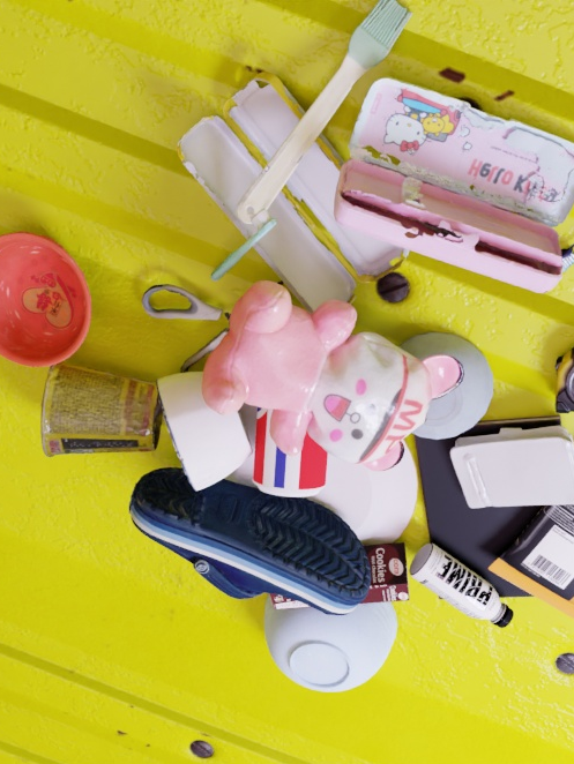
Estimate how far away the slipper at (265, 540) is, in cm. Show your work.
Opposite edges: (129, 511), (370, 571)
True span across the line of sight ~ 24.9 cm
Apparent span = sqrt((370 - 129)**2 + (571 - 511)**2) = 248 px
Focal length ~ 1060 px
Depth = focal length * true span / apparent span = 1060 * 24.9 / 248 = 106.4 cm
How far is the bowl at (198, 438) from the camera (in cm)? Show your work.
Opposite edges: (181, 372), (222, 480)
True span across the line of sight ~ 11.1 cm
Apparent span = sqrt((222 - 181)**2 + (480 - 372)**2) = 116 px
Depth = focal length * true span / apparent span = 1060 * 11.1 / 116 = 101.4 cm
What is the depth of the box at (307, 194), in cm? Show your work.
Opposite edges: (205, 116), (353, 298)
True span across the line of sight ~ 20.2 cm
Apparent span = sqrt((353 - 205)**2 + (298 - 116)**2) = 235 px
Depth = focal length * true span / apparent span = 1060 * 20.2 / 235 = 91.1 cm
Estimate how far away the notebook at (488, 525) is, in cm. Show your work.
Opposite edges: (502, 419), (503, 597)
True span across the line of sight ~ 18.0 cm
Apparent span = sqrt((503 - 502)**2 + (597 - 419)**2) = 178 px
Depth = focal length * true span / apparent span = 1060 * 18.0 / 178 = 107.2 cm
